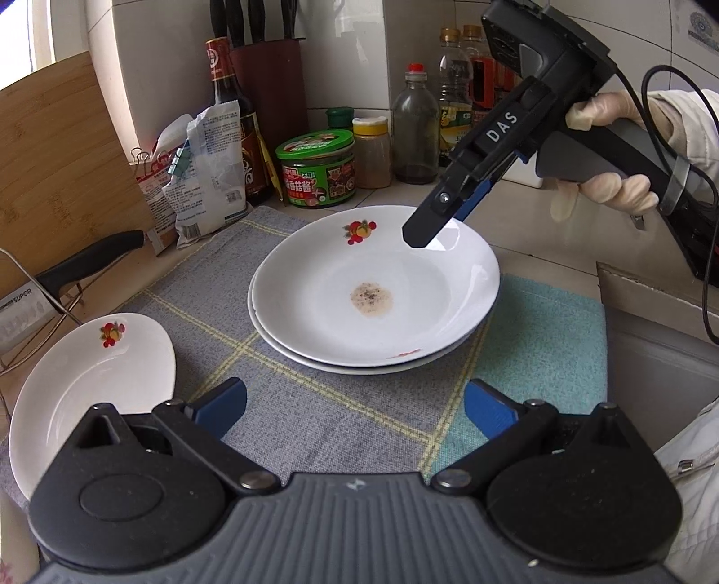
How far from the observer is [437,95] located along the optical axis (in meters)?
0.43

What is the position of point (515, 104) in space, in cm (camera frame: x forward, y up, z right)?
(13.3, 9.9, 8.0)

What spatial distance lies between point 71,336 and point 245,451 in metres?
0.20

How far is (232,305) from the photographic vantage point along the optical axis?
0.28m

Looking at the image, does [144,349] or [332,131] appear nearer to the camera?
[144,349]

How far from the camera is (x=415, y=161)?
428mm

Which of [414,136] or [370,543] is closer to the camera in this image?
[370,543]

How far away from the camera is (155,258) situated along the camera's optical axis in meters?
0.36

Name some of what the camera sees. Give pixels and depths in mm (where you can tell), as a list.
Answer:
- spice shaker (370, 153): 411 mm
- grey checked cloth (314, 404): 203 mm
- green-lidded jar (317, 169): 371 mm
- wooden board (58, 153)

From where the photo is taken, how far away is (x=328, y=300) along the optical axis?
0.27 m

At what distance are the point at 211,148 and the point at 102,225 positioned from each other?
15.5 cm

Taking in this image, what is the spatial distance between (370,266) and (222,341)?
13.9 centimetres

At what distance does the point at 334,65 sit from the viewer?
1.316 ft

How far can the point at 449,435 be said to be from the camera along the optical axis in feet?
0.59

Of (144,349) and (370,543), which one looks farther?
(144,349)

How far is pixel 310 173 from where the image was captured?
0.37 m

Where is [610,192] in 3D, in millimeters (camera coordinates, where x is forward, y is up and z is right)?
(155, 67, 158)

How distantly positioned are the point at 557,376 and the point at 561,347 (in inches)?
1.13
